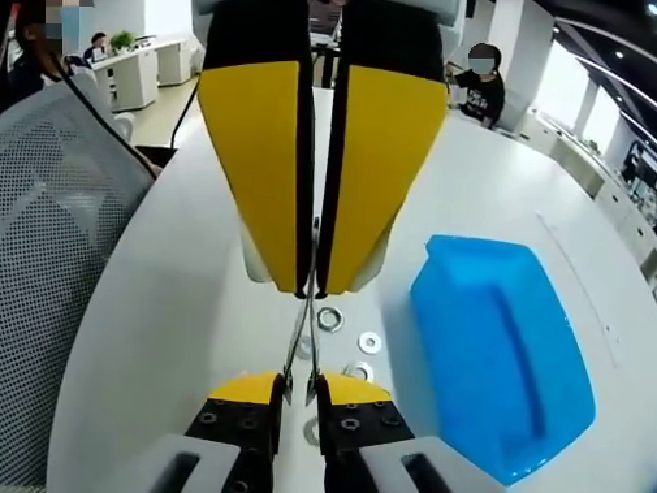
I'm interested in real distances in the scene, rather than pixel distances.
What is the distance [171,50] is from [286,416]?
4.255m

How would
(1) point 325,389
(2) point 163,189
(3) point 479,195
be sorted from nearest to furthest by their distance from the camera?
(1) point 325,389, (2) point 163,189, (3) point 479,195

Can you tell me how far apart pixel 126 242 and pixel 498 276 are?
0.336 metres

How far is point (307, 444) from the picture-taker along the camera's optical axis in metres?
0.124

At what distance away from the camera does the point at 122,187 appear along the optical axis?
0.716 ft

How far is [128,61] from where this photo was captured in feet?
6.349

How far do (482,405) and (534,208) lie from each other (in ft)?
1.286

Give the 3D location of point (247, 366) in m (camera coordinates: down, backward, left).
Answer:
(0.073, -0.150, 0.048)

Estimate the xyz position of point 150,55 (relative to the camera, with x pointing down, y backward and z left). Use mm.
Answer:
(-2310, -2155, 2034)

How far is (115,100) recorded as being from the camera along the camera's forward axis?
224.2 centimetres

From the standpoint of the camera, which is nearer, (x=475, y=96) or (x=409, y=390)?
(x=409, y=390)

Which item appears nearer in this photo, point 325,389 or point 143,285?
point 325,389

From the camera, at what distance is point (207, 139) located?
0.345 meters

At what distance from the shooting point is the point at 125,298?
0.522 ft

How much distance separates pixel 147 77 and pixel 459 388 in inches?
145.30

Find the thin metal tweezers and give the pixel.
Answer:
[301,324]

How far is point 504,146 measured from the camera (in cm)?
62.4

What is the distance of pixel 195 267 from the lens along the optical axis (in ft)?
0.634
